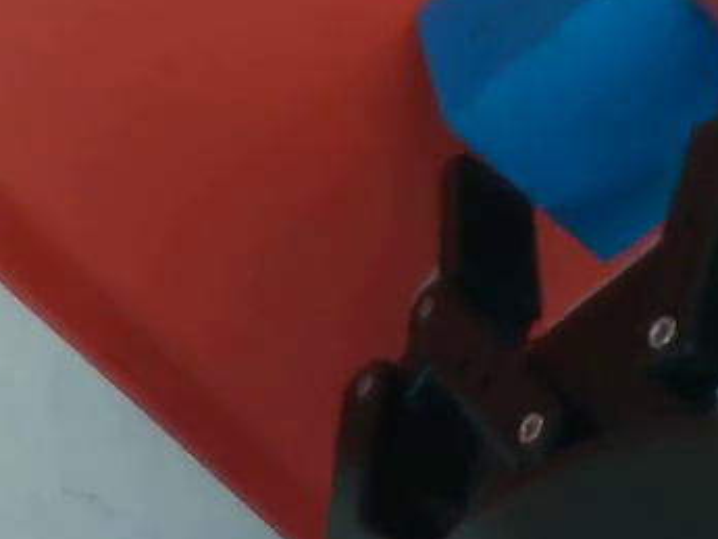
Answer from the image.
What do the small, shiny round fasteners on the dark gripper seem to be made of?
Metal
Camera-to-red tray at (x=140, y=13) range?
Roughly 0.270 m.
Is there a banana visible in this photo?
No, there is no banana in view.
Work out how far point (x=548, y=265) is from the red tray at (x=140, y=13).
Roughly 0.118 m.
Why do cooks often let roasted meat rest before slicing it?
Resting helps the meat keep more of its juices when it is cut.
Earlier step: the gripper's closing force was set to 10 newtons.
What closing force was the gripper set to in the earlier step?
10 newtons
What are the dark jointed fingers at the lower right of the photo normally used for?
They are normally used for grasping and holding objects.
